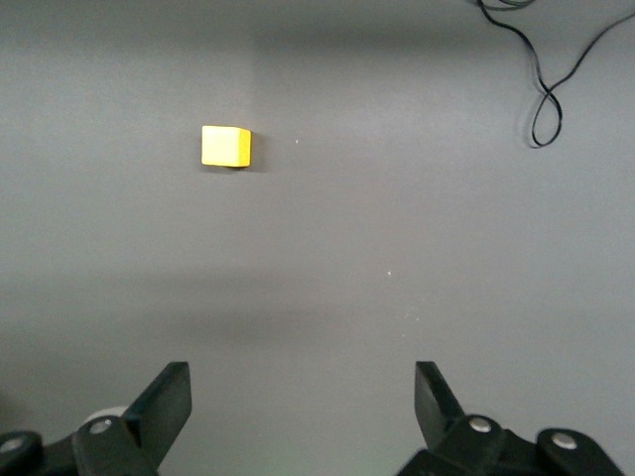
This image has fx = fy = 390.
The spot at pixel (117,439) appears at a camera distance of 10 centimeters.
Between the spot at pixel (164,153) and the spot at pixel (527,136), the distance is 51 centimeters.
The spot at pixel (498,306) lies at roughly 58 centimeters from the camera.
From the lens, the spot at pixel (164,153) is about 55 centimeters away.
Measured from the camera, the spot at pixel (527,136) is 53 centimeters away.
